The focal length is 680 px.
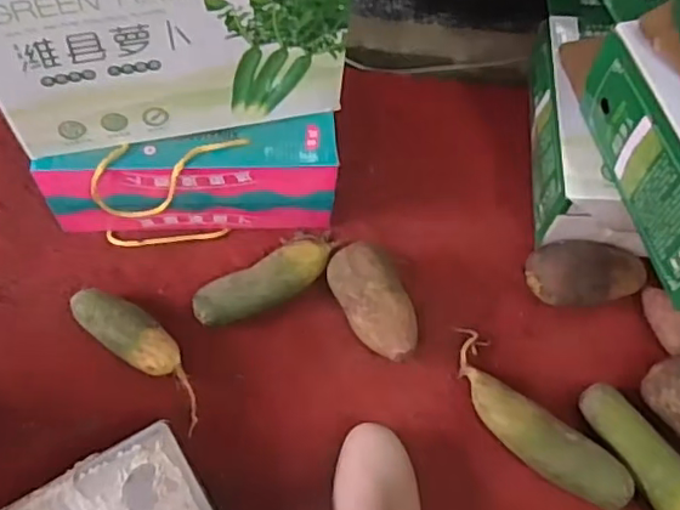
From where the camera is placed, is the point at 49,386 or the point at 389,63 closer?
the point at 49,386

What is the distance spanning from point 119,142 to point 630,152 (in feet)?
1.78

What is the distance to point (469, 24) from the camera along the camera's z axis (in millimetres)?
1002

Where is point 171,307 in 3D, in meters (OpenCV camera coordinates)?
(-0.198, 0.062, 0.788)

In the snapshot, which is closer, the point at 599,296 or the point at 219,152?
the point at 219,152

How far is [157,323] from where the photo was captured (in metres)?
0.77

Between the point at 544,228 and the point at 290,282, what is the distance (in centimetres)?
33.1

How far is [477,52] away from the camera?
1.01m

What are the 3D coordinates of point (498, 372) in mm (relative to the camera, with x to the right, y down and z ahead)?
(187, 138, 809)

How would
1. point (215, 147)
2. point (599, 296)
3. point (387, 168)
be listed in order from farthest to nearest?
1. point (387, 168)
2. point (599, 296)
3. point (215, 147)

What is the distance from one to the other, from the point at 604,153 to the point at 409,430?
0.38 m

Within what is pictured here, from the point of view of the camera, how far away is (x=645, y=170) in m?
0.69

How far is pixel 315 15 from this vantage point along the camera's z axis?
0.66 meters

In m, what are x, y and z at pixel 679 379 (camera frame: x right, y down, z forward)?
(0.361, 0.132, 0.738)

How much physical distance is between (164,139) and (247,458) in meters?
0.36

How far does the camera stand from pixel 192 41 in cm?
63.9

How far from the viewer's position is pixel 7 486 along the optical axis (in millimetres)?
740

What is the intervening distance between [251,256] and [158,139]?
0.19 metres

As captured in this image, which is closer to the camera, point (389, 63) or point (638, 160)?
point (638, 160)

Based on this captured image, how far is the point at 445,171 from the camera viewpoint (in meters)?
0.95

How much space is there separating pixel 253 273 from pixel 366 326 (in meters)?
0.14

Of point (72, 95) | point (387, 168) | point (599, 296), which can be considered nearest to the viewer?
point (72, 95)

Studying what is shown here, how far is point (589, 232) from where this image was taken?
2.791ft
